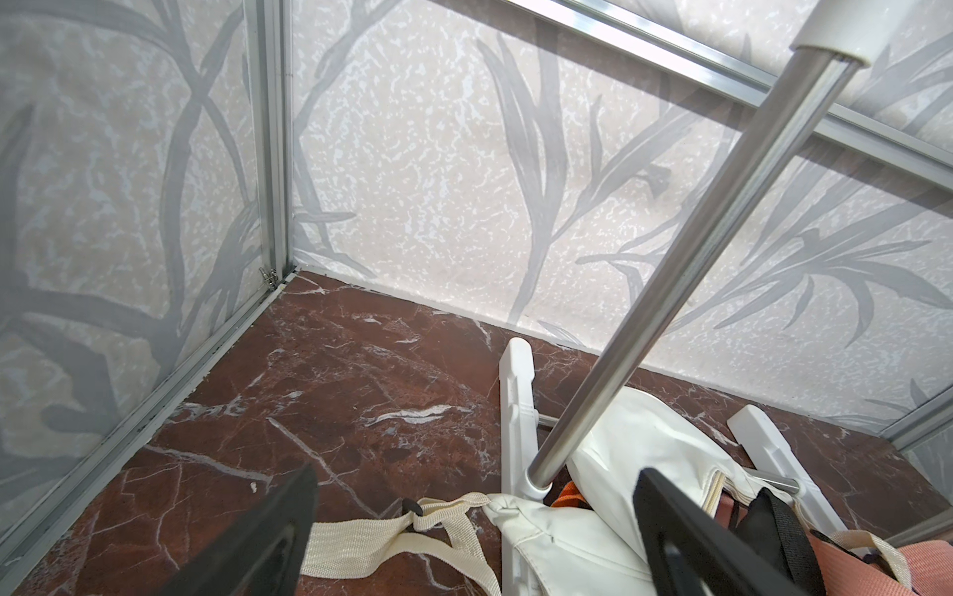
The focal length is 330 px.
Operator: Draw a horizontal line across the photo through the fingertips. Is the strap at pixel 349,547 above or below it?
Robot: below
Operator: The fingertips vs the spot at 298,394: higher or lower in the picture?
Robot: lower
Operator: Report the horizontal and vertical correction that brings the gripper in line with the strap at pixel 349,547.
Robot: 0.094m to the left, 0.181m down
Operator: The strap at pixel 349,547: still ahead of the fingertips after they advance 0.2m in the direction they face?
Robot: no
